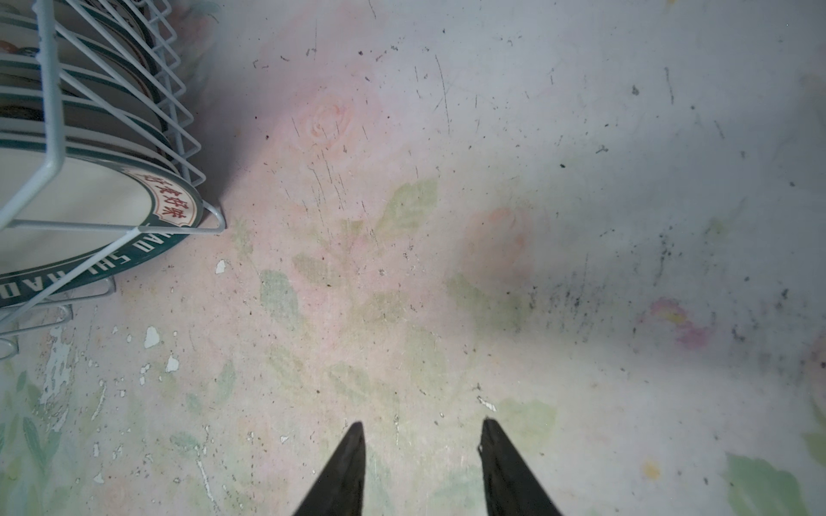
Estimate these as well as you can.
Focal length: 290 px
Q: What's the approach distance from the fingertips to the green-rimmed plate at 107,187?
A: Approximately 0.11 m.
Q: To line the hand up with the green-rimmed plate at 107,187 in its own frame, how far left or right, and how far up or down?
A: Left by 0.18 m / up by 0.05 m.
